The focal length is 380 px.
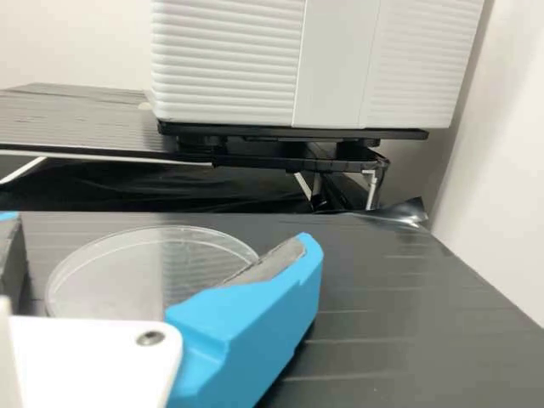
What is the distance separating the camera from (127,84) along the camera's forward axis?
3.285 ft

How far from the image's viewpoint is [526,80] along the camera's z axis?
1.208ft

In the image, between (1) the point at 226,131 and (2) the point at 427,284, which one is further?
(1) the point at 226,131

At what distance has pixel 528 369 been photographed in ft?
0.484

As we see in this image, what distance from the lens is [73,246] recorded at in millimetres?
212

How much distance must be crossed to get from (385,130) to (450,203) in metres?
0.129

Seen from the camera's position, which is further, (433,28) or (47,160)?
(47,160)

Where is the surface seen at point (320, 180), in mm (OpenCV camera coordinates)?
(87, -41, 687)

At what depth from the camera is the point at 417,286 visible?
0.196 metres

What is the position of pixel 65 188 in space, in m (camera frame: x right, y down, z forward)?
(-0.384, -0.028, 0.715)

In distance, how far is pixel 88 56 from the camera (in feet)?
3.177

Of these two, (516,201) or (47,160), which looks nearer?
(516,201)

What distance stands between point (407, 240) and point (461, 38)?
0.868ft

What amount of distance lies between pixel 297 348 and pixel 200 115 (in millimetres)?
251

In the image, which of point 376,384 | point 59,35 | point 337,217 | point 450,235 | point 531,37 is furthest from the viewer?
point 59,35

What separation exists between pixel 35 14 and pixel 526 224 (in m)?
1.095

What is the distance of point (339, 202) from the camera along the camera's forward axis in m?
0.572

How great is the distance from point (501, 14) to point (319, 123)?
21.7 cm

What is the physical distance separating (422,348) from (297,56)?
0.903 ft

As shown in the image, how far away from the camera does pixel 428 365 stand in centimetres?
14.5

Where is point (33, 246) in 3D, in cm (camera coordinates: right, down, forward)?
(-12.9, 2.4, 20.8)

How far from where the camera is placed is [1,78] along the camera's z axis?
3.192 ft

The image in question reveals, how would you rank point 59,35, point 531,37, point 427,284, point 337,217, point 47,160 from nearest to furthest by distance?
point 427,284 → point 337,217 → point 531,37 → point 47,160 → point 59,35
